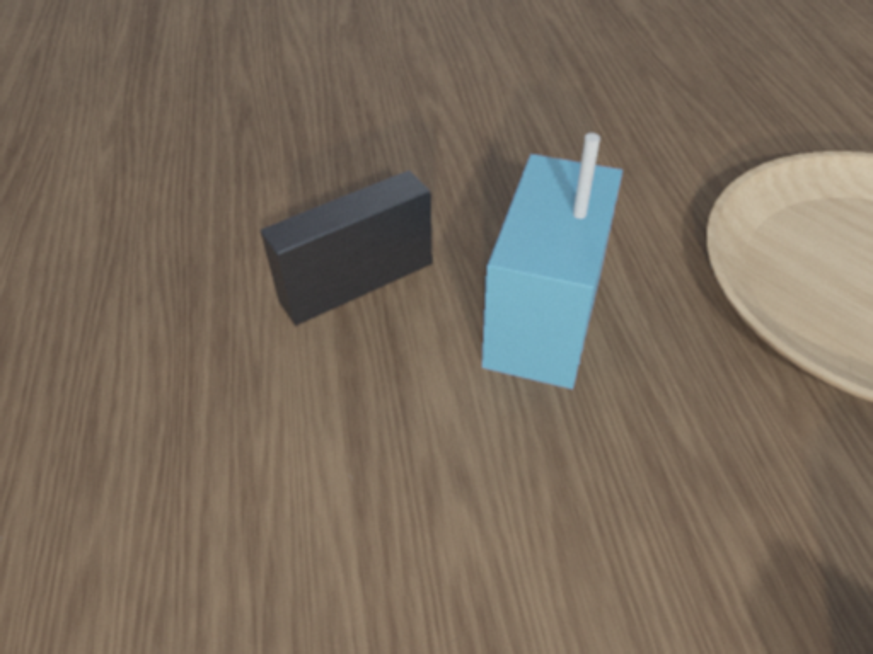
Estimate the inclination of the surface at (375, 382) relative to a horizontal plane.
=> around 0°
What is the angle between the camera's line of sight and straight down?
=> around 41°
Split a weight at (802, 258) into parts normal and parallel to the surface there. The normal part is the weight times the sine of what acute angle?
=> around 90°
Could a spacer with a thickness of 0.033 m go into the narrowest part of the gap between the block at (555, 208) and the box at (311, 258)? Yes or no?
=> yes
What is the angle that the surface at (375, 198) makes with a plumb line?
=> around 90°
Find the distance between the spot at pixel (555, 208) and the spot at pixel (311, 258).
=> around 0.131 m
